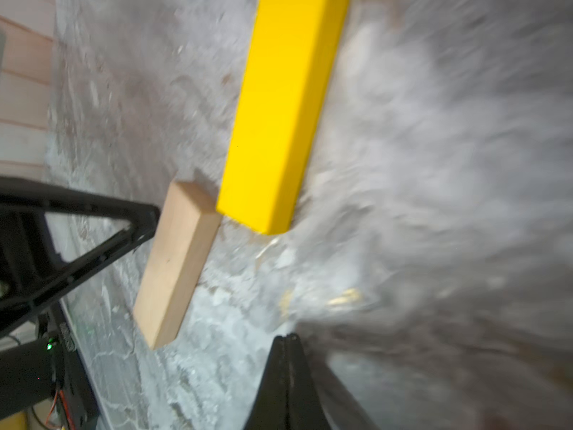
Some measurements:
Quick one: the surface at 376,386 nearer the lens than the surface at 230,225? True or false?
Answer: True.
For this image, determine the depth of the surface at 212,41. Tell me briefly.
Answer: Depth: 4.9 in.
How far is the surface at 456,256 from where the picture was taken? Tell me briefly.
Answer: 2.6 in or so.
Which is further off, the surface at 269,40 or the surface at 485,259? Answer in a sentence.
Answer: The more distant is the surface at 269,40.
